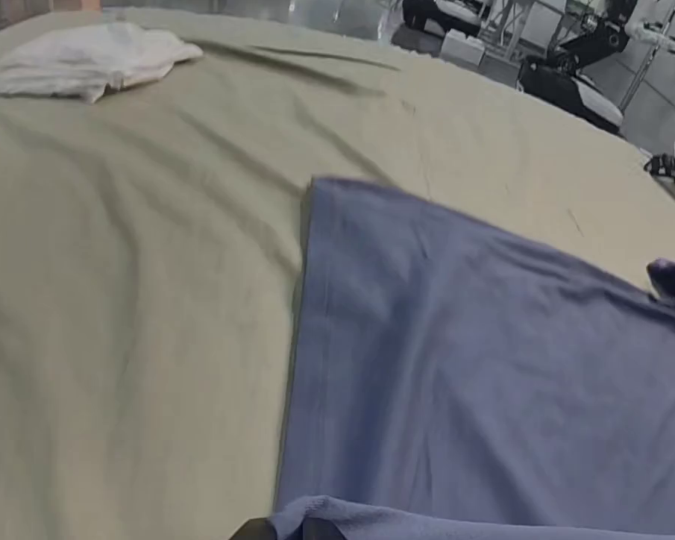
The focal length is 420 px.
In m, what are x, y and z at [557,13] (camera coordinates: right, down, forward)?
(2.100, -2.513, 3.280)

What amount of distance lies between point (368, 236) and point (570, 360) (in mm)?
192

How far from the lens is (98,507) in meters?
0.15

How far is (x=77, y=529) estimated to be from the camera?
0.474ft

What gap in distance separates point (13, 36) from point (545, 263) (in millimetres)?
1035

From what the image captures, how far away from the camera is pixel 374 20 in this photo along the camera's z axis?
11.140 ft

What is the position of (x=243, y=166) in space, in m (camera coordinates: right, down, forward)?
(-0.083, -0.095, 0.373)

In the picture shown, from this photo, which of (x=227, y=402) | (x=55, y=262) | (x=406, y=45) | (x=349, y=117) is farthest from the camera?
(x=406, y=45)

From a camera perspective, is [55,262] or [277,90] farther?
[277,90]

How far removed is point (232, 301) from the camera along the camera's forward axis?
0.26 metres

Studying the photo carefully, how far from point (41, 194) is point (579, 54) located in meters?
2.93

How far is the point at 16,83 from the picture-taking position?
421 mm

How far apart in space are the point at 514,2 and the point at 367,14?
1.42 metres

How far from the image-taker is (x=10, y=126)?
36.5cm

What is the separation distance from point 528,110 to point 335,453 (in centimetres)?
82.2

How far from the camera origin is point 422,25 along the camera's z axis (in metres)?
3.37

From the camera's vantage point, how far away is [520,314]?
1.061 feet

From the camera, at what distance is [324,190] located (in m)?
0.37

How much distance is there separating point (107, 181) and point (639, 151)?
1.24m

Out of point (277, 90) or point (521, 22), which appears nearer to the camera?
point (277, 90)

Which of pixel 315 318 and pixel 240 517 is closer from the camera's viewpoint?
pixel 240 517

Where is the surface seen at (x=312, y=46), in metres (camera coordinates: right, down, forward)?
(-0.037, -0.412, 0.716)

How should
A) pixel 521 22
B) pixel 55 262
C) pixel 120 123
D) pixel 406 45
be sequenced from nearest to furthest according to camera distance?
pixel 55 262 < pixel 120 123 < pixel 406 45 < pixel 521 22
